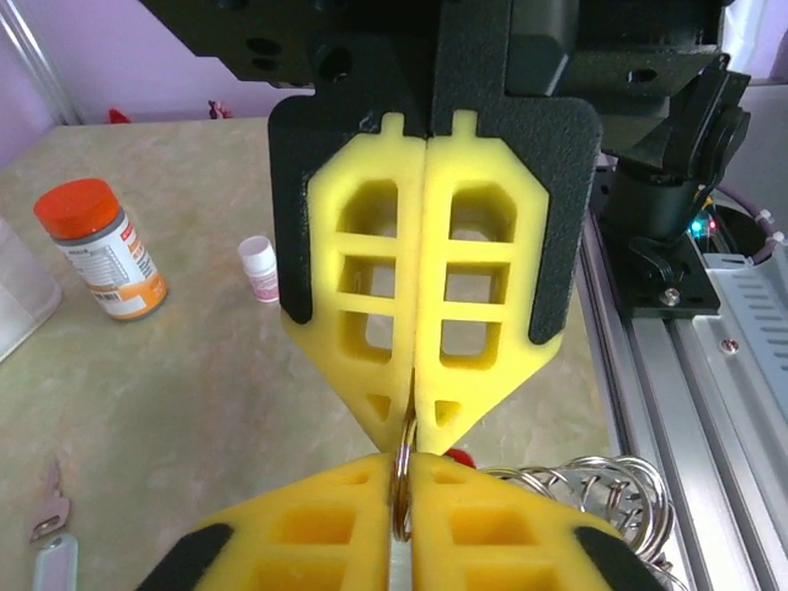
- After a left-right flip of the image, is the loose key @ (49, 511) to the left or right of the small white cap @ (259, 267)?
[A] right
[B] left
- [A]
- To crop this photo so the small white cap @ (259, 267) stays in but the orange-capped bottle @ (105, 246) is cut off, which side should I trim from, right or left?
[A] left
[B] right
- [A]
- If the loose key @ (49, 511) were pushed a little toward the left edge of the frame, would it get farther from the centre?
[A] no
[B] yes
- [B]
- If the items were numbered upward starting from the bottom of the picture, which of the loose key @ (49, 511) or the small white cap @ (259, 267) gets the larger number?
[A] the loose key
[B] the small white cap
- [B]
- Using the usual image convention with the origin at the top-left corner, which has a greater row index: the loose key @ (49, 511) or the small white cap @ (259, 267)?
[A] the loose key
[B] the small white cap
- [A]
